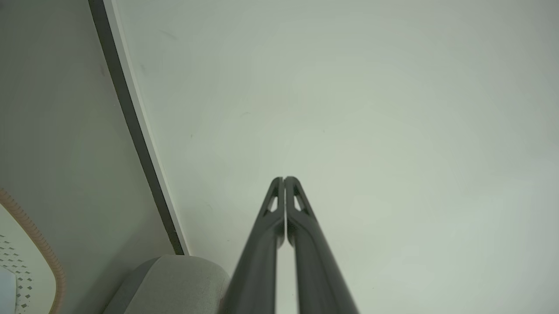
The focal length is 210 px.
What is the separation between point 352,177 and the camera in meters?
0.719

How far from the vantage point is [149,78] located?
0.582 meters

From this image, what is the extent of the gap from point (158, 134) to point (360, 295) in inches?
44.81

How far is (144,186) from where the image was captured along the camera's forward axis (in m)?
0.738

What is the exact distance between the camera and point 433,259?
0.894 meters

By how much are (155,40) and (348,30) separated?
49.0cm

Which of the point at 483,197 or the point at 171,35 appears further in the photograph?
the point at 483,197

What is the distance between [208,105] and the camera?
24.20 inches

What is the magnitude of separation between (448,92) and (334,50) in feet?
1.113

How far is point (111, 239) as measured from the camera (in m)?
0.593

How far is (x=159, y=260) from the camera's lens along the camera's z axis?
2.270ft

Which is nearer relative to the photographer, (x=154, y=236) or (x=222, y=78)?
(x=222, y=78)

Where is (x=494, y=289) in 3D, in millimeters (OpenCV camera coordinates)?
(1074, 616, 995)

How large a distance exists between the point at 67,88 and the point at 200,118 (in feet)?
0.995

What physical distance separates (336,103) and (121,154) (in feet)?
2.137

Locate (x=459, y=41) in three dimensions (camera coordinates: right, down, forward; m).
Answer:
(0.451, -0.316, 0.509)

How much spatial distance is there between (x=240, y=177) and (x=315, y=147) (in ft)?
0.893

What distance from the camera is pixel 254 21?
20.16 inches

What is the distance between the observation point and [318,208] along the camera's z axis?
0.786m

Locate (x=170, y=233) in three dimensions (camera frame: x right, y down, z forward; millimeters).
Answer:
(-447, 272, 862)

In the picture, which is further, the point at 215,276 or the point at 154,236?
the point at 154,236
